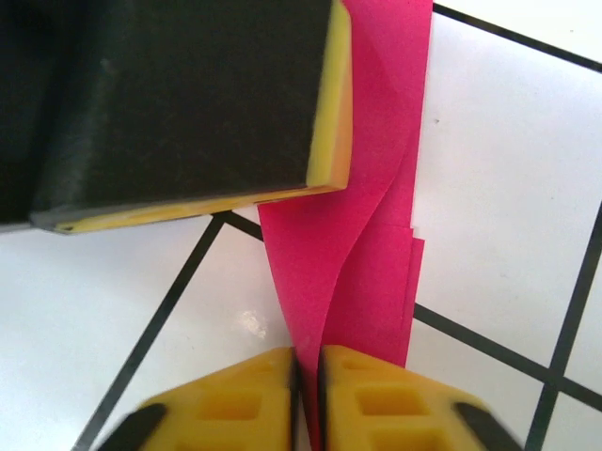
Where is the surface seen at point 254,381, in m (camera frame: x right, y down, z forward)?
(-0.009, 0.030, 0.072)

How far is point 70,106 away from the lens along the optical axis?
0.137 feet

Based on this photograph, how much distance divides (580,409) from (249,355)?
0.085m

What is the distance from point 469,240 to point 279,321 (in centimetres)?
5.9

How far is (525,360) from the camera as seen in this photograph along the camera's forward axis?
9.7 cm

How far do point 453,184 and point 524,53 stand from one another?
0.056 m

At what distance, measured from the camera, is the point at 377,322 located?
0.325ft

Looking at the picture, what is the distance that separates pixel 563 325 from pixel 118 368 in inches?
4.74

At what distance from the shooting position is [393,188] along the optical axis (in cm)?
11.0

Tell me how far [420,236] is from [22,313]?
11.5 cm

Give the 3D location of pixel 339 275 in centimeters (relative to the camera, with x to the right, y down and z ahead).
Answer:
(1.0, 1.3, 10.2)

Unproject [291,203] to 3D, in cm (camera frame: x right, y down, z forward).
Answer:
(-0.3, -0.7, 10.6)

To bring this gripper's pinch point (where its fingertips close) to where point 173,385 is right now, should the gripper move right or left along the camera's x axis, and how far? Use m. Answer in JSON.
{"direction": "left", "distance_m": 0.036}

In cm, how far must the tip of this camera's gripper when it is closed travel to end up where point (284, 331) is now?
1.2

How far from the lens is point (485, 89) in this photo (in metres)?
0.120

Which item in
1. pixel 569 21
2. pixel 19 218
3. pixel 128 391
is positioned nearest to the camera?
pixel 19 218

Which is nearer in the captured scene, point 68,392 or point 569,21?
point 68,392

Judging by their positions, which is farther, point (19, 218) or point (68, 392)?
point (68, 392)

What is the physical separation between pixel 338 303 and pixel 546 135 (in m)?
0.084

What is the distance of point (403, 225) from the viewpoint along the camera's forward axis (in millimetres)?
107

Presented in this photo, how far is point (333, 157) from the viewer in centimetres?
6.3

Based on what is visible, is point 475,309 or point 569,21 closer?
point 475,309

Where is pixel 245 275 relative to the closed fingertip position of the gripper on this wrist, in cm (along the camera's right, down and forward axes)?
(-1.8, -2.1, 1.2)

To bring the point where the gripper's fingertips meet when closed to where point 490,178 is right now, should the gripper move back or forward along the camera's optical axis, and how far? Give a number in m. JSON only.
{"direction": "forward", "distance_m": 0.018}

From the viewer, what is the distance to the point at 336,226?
104mm

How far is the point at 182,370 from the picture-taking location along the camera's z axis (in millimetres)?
98

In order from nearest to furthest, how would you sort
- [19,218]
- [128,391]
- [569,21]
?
[19,218] → [128,391] → [569,21]
